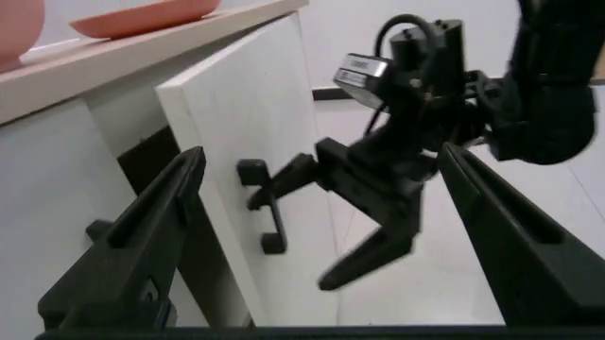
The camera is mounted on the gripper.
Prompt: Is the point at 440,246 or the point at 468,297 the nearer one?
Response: Comparing how far the point at 440,246 and the point at 468,297 are from the camera, the nearer is the point at 468,297.

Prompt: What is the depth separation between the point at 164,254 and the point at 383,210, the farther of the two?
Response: The point at 383,210 sits deeper in the scene than the point at 164,254, by 16.7 centimeters.

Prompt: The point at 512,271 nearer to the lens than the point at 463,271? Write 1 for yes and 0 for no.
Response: 1

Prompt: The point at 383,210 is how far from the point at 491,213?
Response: The point at 491,213 and the point at 383,210 are 16.3 centimeters apart.

